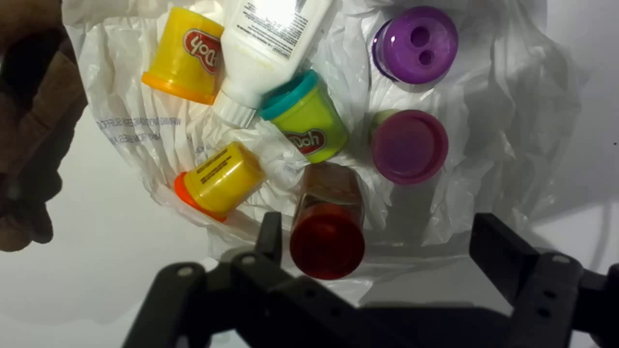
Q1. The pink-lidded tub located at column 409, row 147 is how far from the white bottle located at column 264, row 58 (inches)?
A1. 4.6

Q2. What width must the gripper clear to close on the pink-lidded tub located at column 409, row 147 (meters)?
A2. 0.053

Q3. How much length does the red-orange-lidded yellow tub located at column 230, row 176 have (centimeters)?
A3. 6.0

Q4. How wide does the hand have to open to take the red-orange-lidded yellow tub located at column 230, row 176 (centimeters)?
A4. 4.3

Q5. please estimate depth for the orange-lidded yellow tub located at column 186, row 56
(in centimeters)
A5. 24.0

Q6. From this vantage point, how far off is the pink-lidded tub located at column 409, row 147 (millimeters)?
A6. 245

